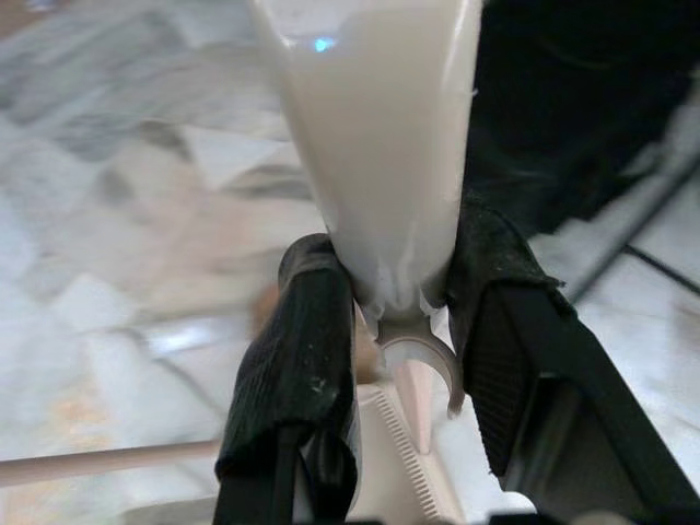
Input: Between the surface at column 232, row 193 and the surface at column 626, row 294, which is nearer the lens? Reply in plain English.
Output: The surface at column 626, row 294 sits closer.
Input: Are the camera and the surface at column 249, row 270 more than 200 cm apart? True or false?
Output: False
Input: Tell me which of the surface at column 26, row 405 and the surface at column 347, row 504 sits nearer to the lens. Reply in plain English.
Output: The surface at column 347, row 504 is nearer the lens.
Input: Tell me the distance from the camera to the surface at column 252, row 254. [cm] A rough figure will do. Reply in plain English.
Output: Roughly 92 cm.
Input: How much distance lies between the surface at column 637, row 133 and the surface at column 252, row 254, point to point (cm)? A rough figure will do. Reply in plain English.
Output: The distance is about 75 cm.
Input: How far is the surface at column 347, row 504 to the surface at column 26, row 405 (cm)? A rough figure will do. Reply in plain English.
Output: Just about 103 cm.
